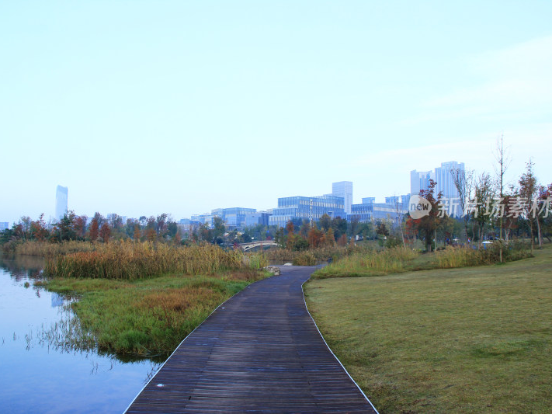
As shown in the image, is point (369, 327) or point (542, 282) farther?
point (542, 282)

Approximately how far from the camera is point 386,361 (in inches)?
227

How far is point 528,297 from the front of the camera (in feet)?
27.1

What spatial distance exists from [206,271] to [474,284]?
10.3 metres

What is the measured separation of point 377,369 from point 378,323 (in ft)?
7.64

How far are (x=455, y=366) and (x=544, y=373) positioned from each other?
94 cm

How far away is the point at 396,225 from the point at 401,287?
44.0 meters

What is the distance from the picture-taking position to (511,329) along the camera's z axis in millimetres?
6167

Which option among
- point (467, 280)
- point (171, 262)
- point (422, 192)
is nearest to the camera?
point (467, 280)

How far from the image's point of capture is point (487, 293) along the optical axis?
30.8 feet

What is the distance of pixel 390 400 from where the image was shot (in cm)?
449

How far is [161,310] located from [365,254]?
50.2 feet

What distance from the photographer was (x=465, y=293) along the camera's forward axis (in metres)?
9.76

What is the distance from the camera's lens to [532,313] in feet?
22.8

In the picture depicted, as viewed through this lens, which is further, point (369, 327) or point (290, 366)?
point (369, 327)

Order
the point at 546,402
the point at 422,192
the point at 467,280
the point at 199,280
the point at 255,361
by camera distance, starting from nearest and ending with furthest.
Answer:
the point at 546,402, the point at 255,361, the point at 467,280, the point at 199,280, the point at 422,192

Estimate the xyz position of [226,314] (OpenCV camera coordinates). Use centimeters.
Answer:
(-109, 235, 904)

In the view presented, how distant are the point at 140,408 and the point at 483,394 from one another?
11.2 feet

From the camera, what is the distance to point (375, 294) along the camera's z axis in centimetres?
1125

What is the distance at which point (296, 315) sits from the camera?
897 cm

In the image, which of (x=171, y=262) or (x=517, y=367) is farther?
(x=171, y=262)

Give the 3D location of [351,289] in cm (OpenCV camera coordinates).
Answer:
(235, 257, 1294)

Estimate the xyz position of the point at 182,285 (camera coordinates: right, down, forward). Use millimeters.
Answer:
(-3022, 2547, 13371)
